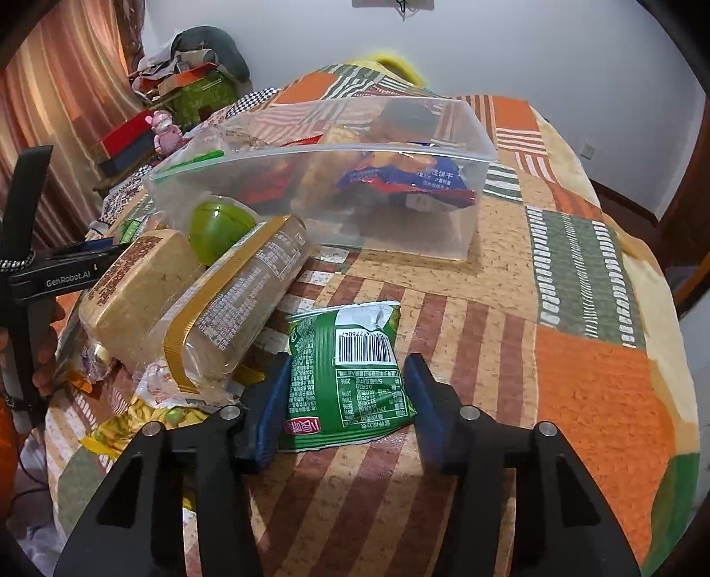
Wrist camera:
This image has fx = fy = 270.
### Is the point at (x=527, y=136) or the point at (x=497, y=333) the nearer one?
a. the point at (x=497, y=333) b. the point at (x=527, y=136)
a

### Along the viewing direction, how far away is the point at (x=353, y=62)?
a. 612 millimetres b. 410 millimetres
a

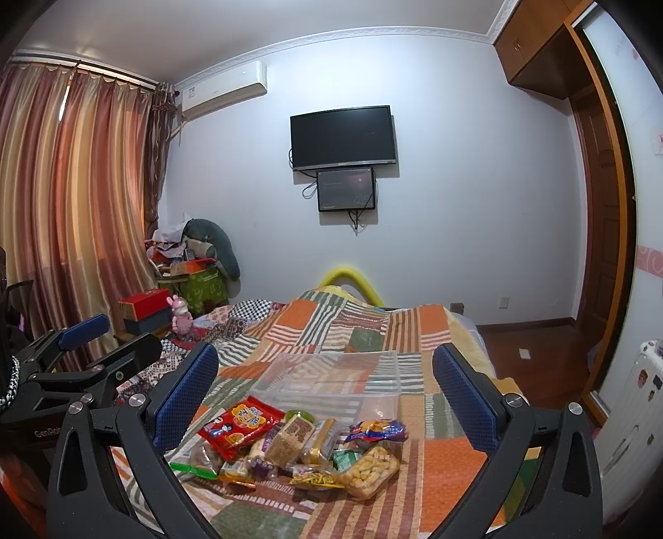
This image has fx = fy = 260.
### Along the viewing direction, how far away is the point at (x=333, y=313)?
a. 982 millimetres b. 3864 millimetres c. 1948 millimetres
a

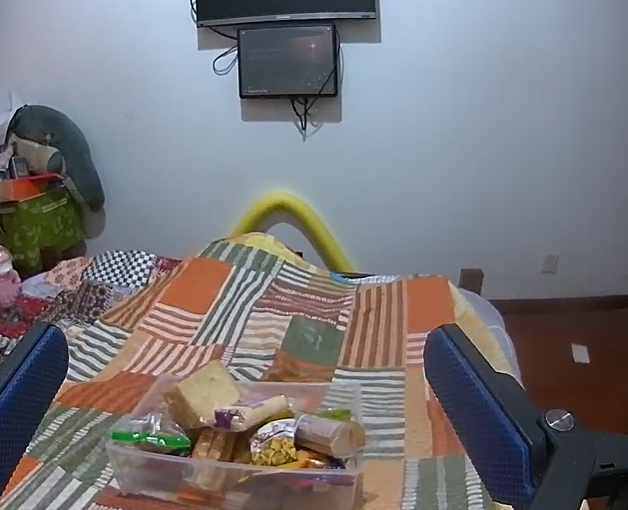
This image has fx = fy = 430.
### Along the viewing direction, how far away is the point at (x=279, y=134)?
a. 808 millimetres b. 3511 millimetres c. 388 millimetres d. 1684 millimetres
d

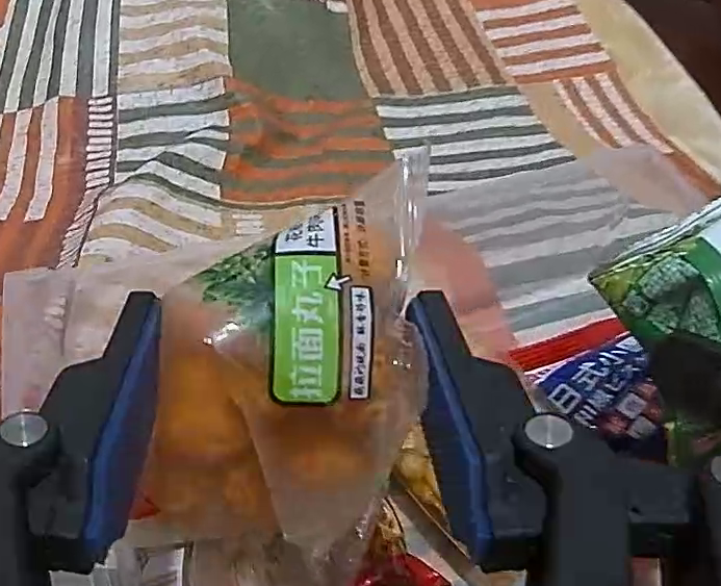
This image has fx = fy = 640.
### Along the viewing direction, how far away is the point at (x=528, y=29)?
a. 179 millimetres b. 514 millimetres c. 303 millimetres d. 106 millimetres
b

